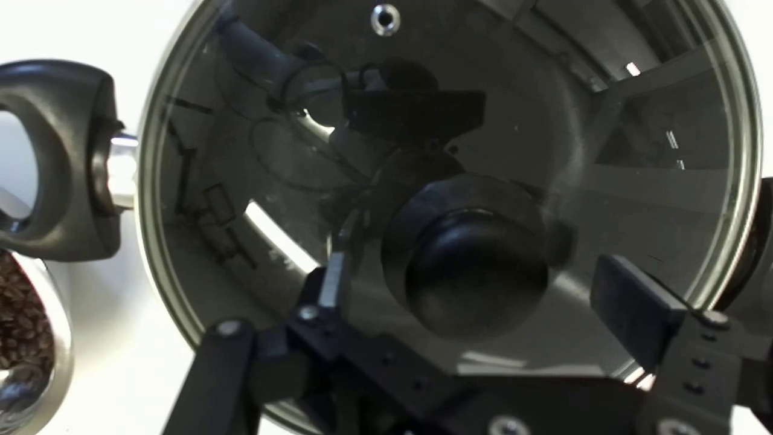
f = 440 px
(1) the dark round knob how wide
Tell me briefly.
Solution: It measures about 4 cm.
